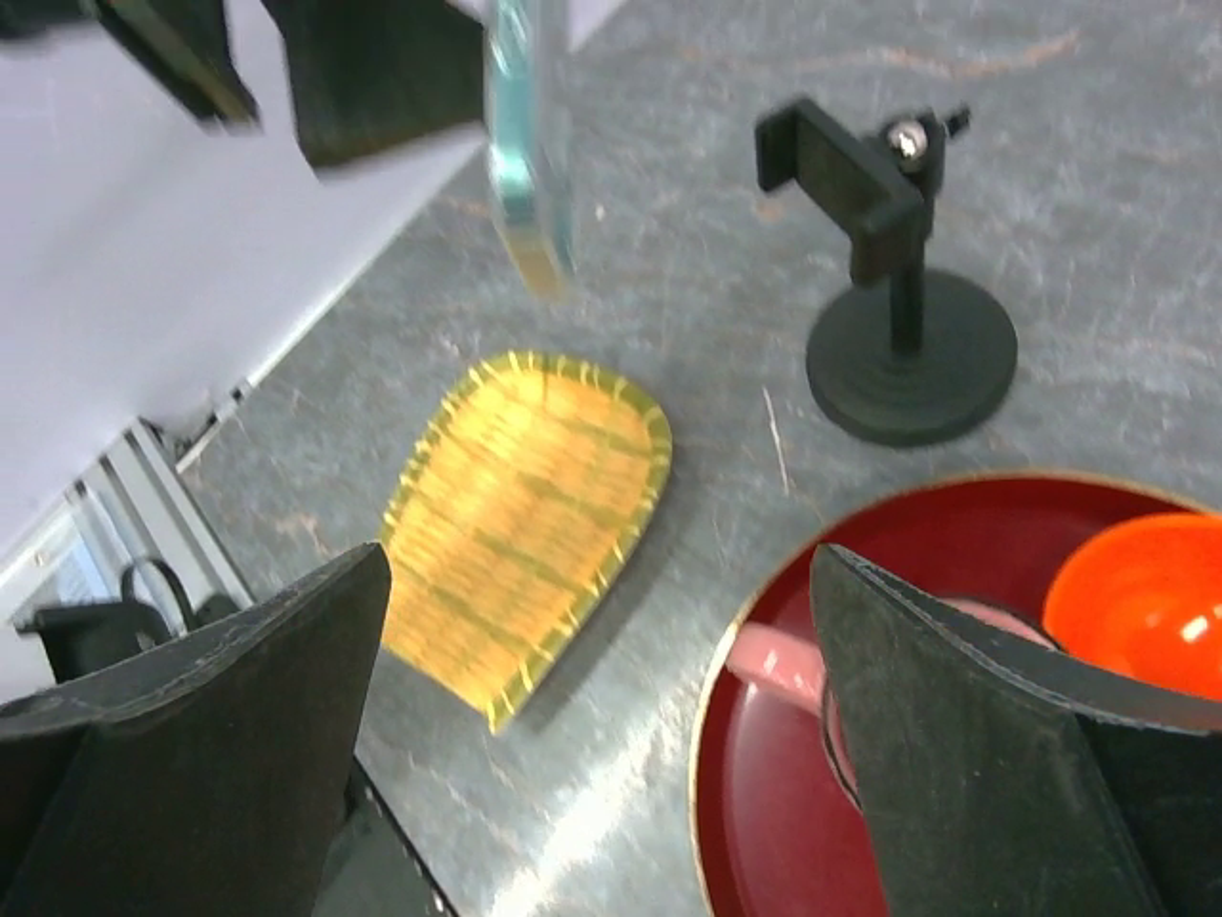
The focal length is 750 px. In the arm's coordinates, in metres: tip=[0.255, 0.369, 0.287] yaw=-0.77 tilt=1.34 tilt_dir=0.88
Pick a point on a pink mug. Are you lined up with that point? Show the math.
Pink mug: pixel (774, 660)
Going straight down, the gripper lands at: (780, 721)
Error right in the picture ≈ 0.014 m
Error up in the picture ≈ 0.010 m
Picture right, in the arm's axes = (cos(yaw), sin(yaw)) = (cos(-0.77), sin(-0.77)) = (0.718, -0.696)
Picture up, in the arm's axes = (-sin(yaw), cos(yaw)) = (0.696, 0.718)
Move = error right · picture right + error up · picture up = 0.014 · (0.718, -0.696) + 0.010 · (0.696, 0.718) = (0.017, -0.003) m
Goal = tip + move = (0.255, 0.369) + (0.017, -0.003) = (0.272, 0.366) m
Distance to move = √(0.017² + (-0.003)²) = 0.017 m
Lined up (within 0.02 m)? 0.017 < 0.02, so yes
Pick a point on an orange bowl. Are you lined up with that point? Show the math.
Orange bowl: pixel (1135, 597)
Going straight down, the gripper lands at: (780, 721)
Error right in the picture ≈ 0.158 m
Error up in the picture ≈ 0.038 m
Picture right, in the arm's axes = (cos(yaw), sin(yaw)) = (cos(-0.77), sin(-0.77)) = (0.718, -0.696)
Picture up, in the arm's axes = (-sin(yaw), cos(yaw)) = (0.696, 0.718)
Move = error right · picture right + error up · picture up = 0.158 · (0.718, -0.696) + 0.038 · (0.696, 0.718) = (0.140, -0.083) m
Goal = tip + move = (0.255, 0.369) + (0.140, -0.083) = (0.395, 0.286) m
Distance to move = √(0.140² + (-0.083)²) = 0.163 m
Lined up (within 0.02 m)? 0.163 ≥ 0.02, so no
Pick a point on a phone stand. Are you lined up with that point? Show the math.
Phone stand: pixel (913, 352)
Going straight down, the gripper lands at: (780, 721)
Error right in the picture ≈ 0.096 m
Error up in the picture ≈ 0.187 m
Picture right, in the arm's axes = (cos(yaw), sin(yaw)) = (cos(-0.77), sin(-0.77)) = (0.718, -0.696)
Picture up, in the arm's axes = (-sin(yaw), cos(yaw)) = (0.696, 0.718)
Move = error right · picture right + error up · picture up = 0.096 · (0.718, -0.696) + 0.187 · (0.696, 0.718) = (0.199, 0.067) m
Goal = tip + move = (0.255, 0.369) + (0.199, 0.067) = (0.454, 0.436) m
Distance to move = √(0.199² + 0.067²) = 0.210 m
Lined up (within 0.02 m)? 0.210 ≥ 0.02, so no
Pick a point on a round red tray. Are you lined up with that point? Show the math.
Round red tray: pixel (783, 841)
Going straight down, the gripper lands at: (780, 721)
Error right in the picture ≈ -0.004 m
Error up in the picture ≈ -0.054 m
Picture right, in the arm's axes = (cos(yaw), sin(yaw)) = (cos(-0.77), sin(-0.77)) = (0.718, -0.696)
Picture up, in the arm's axes = (-sin(yaw), cos(yaw)) = (0.696, 0.718)
Move = error right · picture right + error up · picture up = -0.004 · (0.718, -0.696) + (-0.054) · (0.696, 0.718) = (-0.040, -0.036) m
Goal = tip + move = (0.255, 0.369) + (-0.040, -0.036) = (0.215, 0.333) m
Distance to move = √((-0.040)² + (-0.036)²) = 0.054 m
Lined up (within 0.02 m)? 0.054 ≥ 0.02, so no
